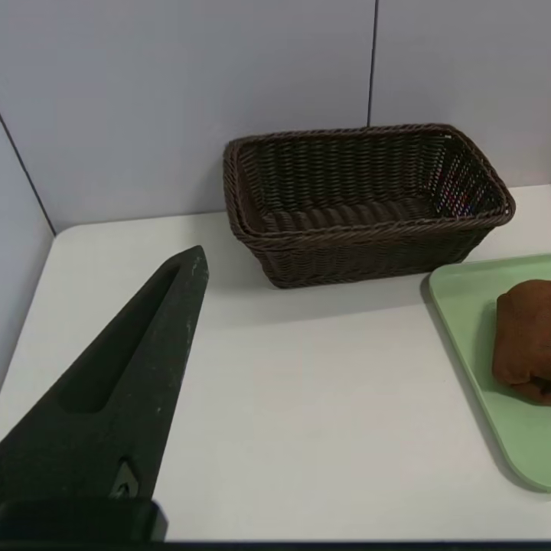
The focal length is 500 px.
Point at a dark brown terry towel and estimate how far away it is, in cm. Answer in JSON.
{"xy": [539, 366], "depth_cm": 42.6}
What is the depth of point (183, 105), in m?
0.551
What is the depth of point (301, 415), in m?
0.436
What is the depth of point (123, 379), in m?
0.079
